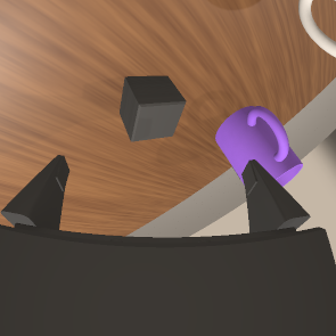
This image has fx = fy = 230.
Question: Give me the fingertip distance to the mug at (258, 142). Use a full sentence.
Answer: From the end effector fingertips to the mug at (258, 142) it is 12.8 centimetres.

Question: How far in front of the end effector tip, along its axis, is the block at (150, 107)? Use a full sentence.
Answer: The forward offset of the block at (150, 107) from the gripper's fingertips along the approach axis is 2.9 centimetres.

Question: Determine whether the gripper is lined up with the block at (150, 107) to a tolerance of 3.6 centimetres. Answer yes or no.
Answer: yes

